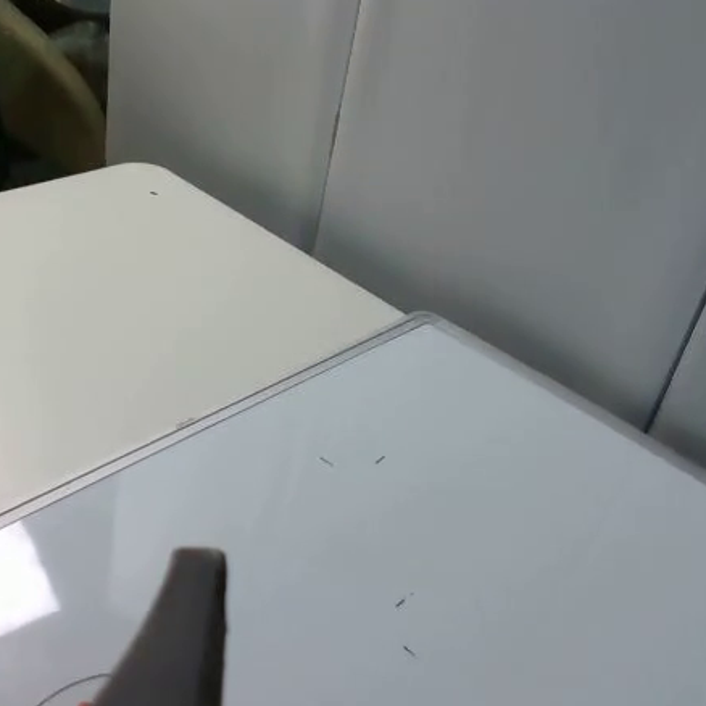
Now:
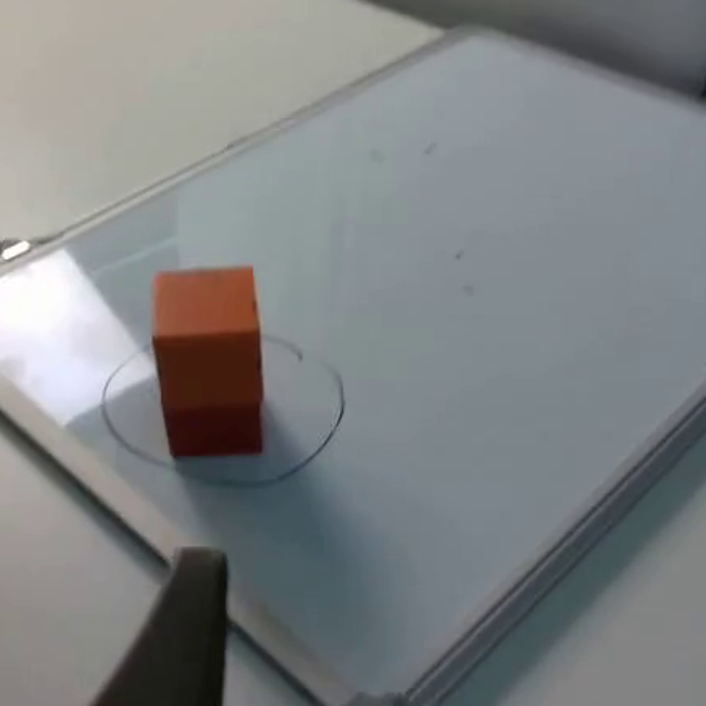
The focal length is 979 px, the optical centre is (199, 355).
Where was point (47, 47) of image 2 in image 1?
[5, 281]
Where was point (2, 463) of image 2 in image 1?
out of view
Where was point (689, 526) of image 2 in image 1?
out of view
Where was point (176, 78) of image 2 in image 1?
[132, 334]
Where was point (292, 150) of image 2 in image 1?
[242, 440]
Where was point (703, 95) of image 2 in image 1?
[650, 424]
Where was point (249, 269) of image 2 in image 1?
hidden
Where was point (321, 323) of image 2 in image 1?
[255, 671]
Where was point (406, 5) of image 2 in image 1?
[366, 275]
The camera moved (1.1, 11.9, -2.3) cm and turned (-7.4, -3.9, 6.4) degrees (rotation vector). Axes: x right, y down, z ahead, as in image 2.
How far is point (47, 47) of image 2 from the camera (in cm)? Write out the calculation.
In image 1: (5, 281)
Lens distortion: small
Without the rotation = (5, 281) rotated by (7.4, 3.9, -6.4) degrees = (57, 172)
Parallax in y = 172 - 47 = 125 px
Pixels from centre = 172 - 355 = -183 px
Depth = (focal length * move down - pixels from centre * move ahead) / parallax = (979 * 11.9 - (-183) * (-2.3)) / 125 = (11650.1 - 420.9) / 125 = 11229.2 / 125 = 89.8 cm
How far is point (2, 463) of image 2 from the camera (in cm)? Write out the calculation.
In image 1: out of view, so can't triangulate
Estimated depth ≈ 53.1 cm
